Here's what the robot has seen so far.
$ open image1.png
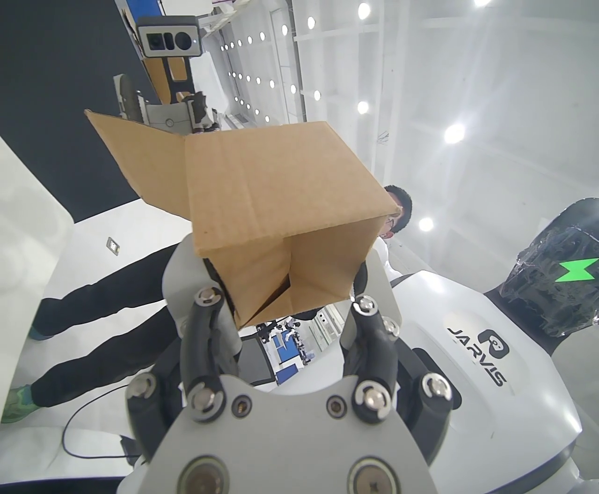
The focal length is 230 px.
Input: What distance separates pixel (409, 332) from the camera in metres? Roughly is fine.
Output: 0.3
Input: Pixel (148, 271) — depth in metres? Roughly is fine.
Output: 0.8
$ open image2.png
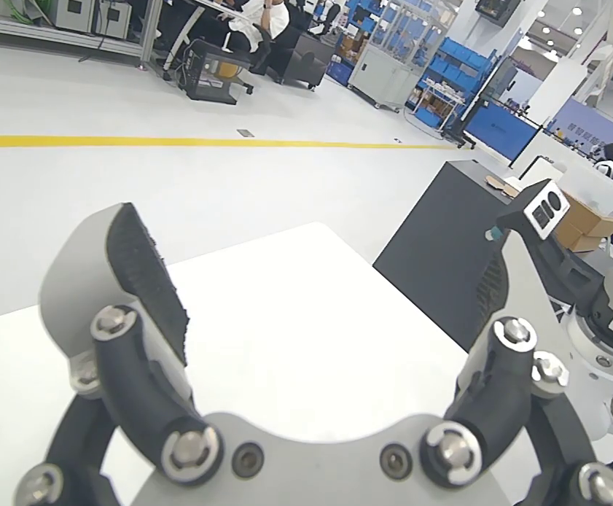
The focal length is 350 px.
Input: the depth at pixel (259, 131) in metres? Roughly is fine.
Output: 2.9
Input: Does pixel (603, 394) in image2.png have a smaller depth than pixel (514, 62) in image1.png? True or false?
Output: true
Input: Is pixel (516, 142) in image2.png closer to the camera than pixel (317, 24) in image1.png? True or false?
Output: false
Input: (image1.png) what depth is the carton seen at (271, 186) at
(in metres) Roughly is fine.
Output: 0.1
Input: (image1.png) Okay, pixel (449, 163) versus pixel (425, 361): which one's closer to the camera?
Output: pixel (425, 361)
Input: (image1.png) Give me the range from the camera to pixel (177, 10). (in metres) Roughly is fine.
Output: 4.4
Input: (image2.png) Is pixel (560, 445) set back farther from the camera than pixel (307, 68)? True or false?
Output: false
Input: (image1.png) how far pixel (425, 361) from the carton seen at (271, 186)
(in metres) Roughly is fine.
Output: 0.3
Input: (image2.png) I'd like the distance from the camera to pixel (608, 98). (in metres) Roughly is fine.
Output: 6.3
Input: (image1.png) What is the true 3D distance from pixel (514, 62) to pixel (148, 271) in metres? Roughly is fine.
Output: 4.0
